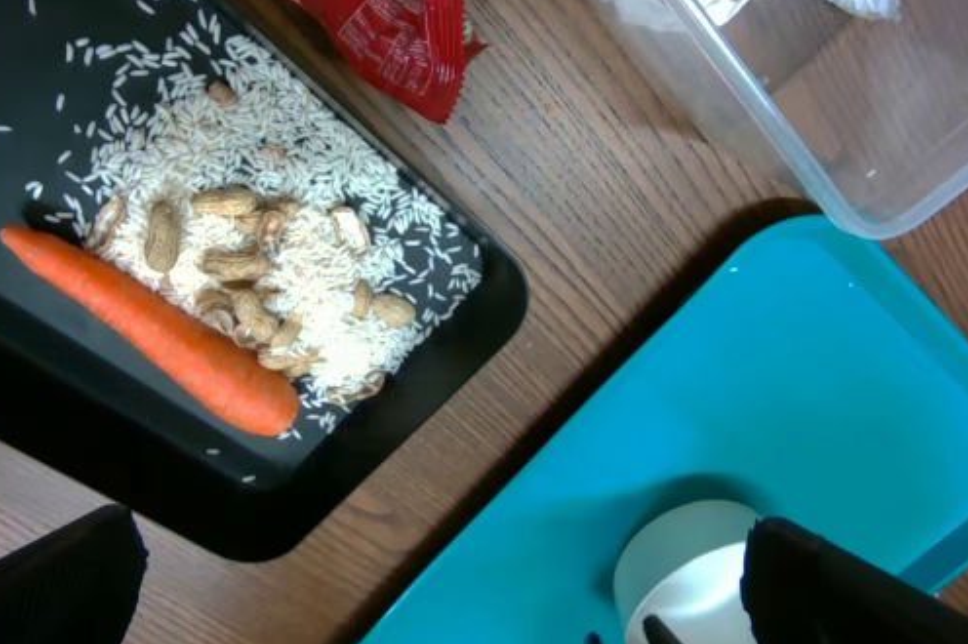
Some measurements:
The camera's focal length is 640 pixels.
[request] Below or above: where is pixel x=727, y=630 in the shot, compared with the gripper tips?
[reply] In the shot, pixel x=727, y=630 is below the gripper tips.
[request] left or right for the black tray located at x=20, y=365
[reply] Easy: left.
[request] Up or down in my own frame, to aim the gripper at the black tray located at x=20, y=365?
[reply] Go down.
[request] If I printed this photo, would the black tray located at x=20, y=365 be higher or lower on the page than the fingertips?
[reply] In the photo, the black tray located at x=20, y=365 appears higher than the fingertips.
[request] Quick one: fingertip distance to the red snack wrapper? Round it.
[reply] About 0.18m straight-line.
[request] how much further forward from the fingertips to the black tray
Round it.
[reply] 0.16m more.
